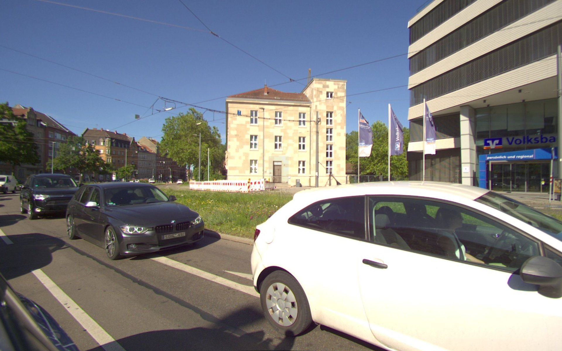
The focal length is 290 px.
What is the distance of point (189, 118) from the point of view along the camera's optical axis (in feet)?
216

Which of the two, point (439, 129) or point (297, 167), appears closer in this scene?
point (439, 129)

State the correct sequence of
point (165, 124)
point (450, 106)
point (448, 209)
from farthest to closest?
1. point (165, 124)
2. point (450, 106)
3. point (448, 209)

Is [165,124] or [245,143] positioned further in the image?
[165,124]

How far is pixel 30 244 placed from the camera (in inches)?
266

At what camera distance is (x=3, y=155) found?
49956 millimetres

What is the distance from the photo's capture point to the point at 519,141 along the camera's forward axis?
27181 millimetres

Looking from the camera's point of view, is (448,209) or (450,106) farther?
(450,106)

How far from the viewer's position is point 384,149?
6361cm

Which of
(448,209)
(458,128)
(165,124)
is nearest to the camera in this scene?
(448,209)

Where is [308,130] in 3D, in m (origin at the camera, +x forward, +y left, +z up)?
(43.62, -4.67, 6.46)

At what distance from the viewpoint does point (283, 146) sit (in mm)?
42916

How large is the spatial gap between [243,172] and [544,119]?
32.9 metres

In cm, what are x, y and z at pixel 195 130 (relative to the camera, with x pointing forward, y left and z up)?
(6538, 1818, 955)

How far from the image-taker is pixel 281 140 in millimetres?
43004

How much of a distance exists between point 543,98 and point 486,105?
4.11m

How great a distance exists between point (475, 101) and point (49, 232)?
105 feet

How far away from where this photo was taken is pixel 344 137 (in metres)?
42.9

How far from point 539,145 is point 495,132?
5205 millimetres

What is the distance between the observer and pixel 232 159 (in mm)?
41590

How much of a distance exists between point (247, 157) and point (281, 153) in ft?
16.4

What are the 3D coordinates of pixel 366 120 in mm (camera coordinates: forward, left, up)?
(24925, -7652, 4449)

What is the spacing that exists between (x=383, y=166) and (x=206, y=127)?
40201 millimetres
